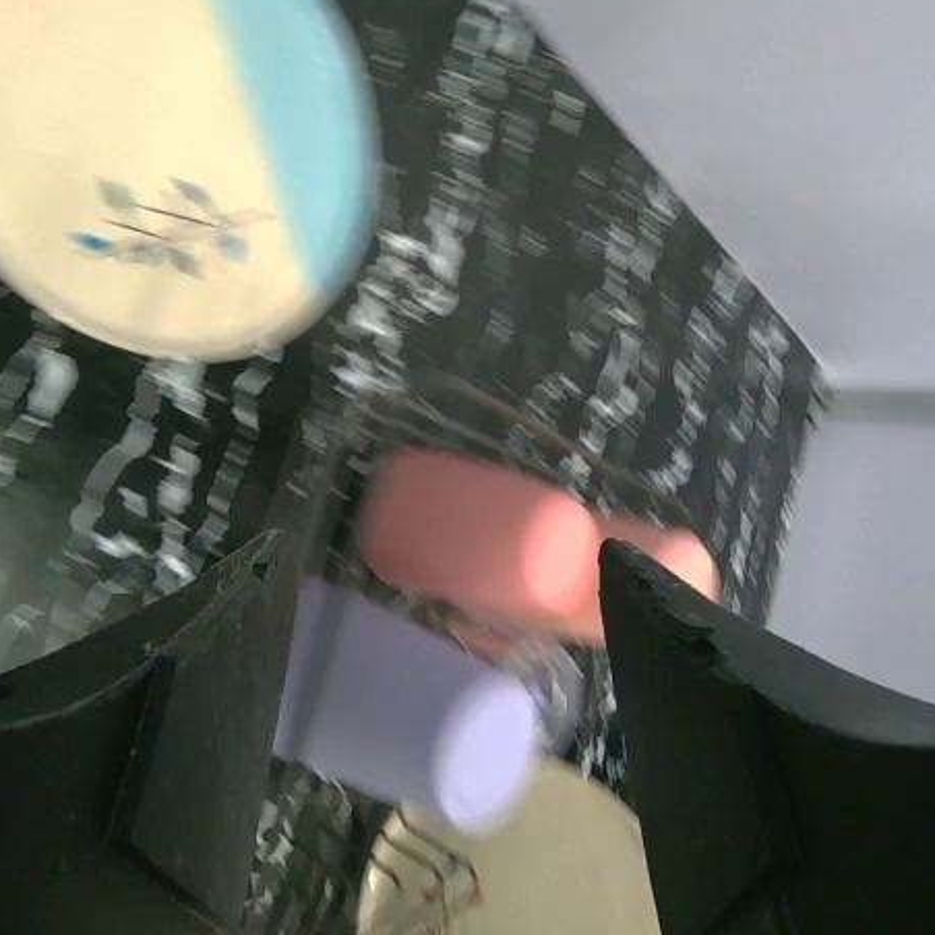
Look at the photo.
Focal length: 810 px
Am I to the right of the dish rack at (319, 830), meaning I should slide left?
[A] Yes
[B] No
[A]
What's the approach-axis offset to the dish rack from the fingertips?
[A] 0.08 metres
[B] 0.05 metres
[B]
